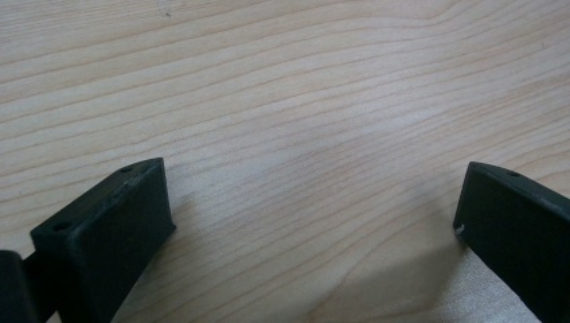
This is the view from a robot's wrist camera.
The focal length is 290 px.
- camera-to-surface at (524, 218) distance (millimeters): 64
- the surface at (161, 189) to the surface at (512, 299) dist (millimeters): 109
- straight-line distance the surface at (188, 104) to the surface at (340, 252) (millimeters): 79
